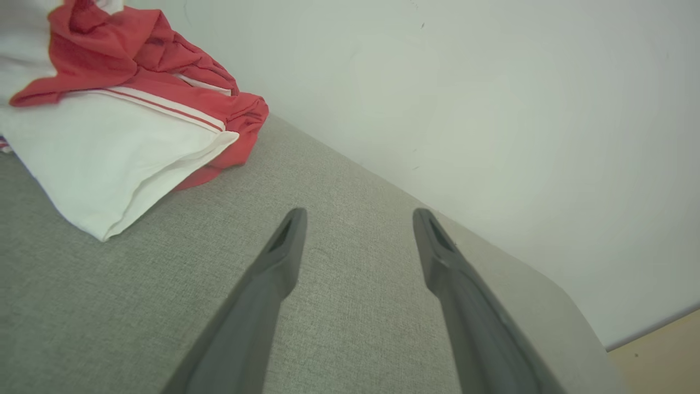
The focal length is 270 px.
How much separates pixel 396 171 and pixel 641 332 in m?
1.301

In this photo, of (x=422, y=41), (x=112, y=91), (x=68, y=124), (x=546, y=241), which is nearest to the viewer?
(x=68, y=124)

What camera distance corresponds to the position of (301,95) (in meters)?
0.583

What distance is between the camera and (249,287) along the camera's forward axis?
0.230 ft

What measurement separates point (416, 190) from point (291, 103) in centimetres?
37.4

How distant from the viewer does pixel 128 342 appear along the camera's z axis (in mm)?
144

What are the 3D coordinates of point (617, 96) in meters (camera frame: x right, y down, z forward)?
(0.584, -0.201, 0.559)

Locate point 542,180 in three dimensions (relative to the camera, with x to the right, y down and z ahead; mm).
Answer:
(492, -21, 673)

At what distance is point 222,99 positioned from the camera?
27.2 centimetres

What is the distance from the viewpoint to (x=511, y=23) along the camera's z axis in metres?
0.497

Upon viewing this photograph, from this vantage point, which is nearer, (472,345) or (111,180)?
(472,345)

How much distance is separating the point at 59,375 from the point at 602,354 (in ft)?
2.328

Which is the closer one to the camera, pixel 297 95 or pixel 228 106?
pixel 228 106

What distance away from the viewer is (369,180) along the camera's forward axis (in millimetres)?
436

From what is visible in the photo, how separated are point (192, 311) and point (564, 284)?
43.56 inches

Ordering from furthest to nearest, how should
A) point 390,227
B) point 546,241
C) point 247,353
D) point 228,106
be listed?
point 546,241
point 390,227
point 228,106
point 247,353

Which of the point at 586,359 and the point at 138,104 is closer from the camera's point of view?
the point at 138,104

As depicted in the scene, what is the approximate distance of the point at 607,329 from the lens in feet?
3.326

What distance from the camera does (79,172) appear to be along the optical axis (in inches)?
6.82

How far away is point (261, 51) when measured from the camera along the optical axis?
0.539m

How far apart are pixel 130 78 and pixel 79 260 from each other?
148 millimetres

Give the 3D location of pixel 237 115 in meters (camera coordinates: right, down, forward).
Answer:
(-0.120, -0.079, 0.287)

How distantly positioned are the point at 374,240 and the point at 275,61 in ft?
1.443
